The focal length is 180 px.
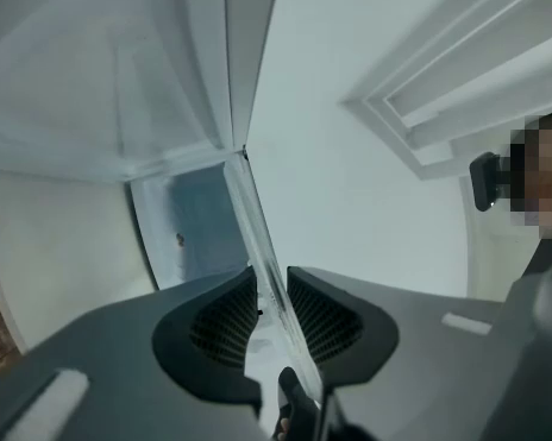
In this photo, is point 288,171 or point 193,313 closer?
point 193,313

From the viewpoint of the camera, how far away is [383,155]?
801mm

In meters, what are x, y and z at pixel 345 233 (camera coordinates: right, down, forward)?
(0.302, 0.063, 0.767)

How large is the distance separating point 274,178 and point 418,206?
0.83 meters

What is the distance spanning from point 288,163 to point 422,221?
0.85m

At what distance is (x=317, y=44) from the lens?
32.4cm

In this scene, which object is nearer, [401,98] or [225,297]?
[225,297]

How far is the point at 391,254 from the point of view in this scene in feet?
2.73

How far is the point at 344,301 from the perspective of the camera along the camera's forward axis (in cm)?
7.6

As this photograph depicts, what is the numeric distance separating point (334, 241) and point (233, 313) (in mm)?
720

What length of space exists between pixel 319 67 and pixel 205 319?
0.65m

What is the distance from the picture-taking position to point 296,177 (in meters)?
0.71

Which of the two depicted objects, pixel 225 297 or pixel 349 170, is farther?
pixel 349 170

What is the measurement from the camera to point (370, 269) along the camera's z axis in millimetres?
804

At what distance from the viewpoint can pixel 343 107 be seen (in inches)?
29.04

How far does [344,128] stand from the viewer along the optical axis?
2.448ft

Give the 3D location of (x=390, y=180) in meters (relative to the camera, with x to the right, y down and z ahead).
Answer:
(0.588, -0.187, 0.813)

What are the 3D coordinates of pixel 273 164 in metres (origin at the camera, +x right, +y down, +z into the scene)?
(-0.012, -0.221, 0.688)

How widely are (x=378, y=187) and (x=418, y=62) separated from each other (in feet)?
1.98

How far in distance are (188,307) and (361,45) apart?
0.67 m

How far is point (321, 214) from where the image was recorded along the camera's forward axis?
74.0cm
